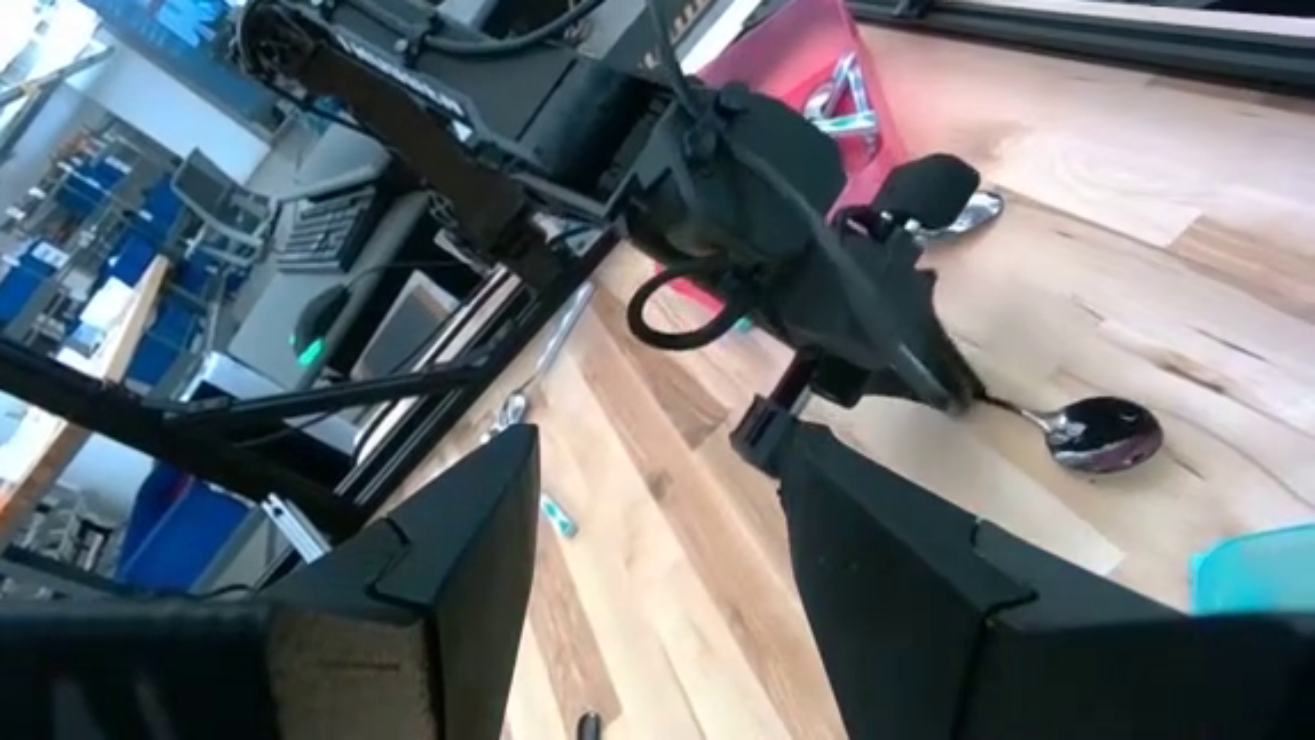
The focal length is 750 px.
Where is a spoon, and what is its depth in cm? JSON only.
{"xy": [1103, 431], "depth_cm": 32.9}
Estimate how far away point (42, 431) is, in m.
2.167
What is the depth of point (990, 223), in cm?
45.2
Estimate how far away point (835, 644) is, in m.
0.087
